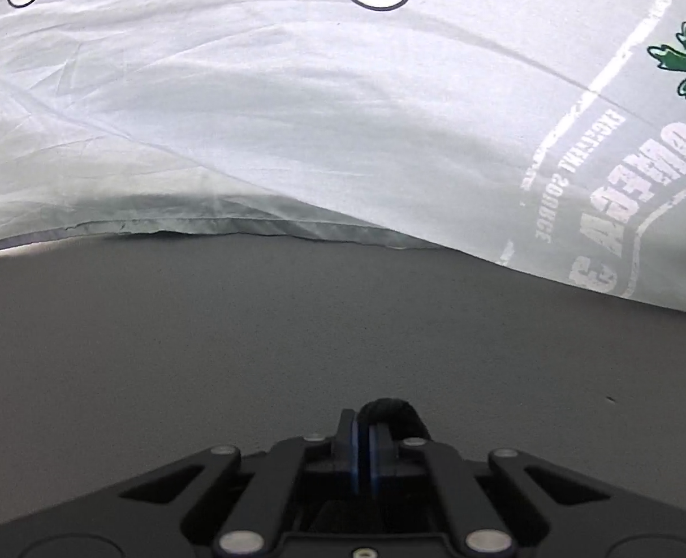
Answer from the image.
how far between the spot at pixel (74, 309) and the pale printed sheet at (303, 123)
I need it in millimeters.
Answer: about 174mm
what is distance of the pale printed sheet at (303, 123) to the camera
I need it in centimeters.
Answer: about 18.3cm
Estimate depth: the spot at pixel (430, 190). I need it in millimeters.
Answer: about 198mm
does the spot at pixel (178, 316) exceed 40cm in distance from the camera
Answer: no
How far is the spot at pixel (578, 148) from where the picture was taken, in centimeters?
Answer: about 15.2cm
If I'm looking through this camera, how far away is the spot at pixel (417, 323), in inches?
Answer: about 7.8in
